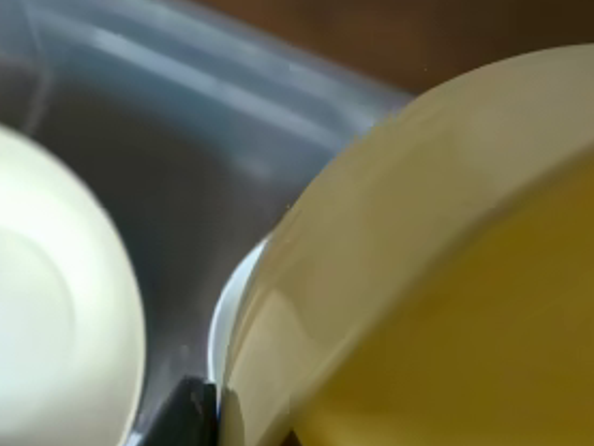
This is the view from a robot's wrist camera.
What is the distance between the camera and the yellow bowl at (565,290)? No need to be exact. ~14 cm
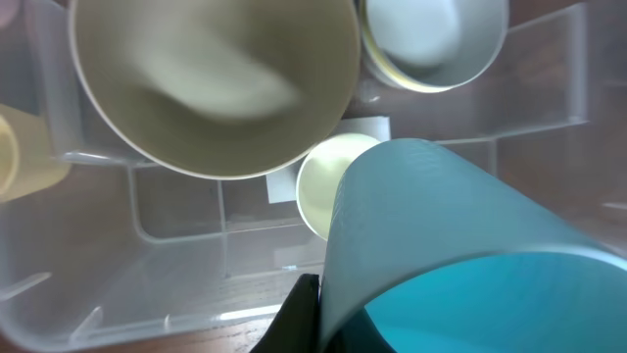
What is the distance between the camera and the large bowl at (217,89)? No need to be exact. ~25 cm
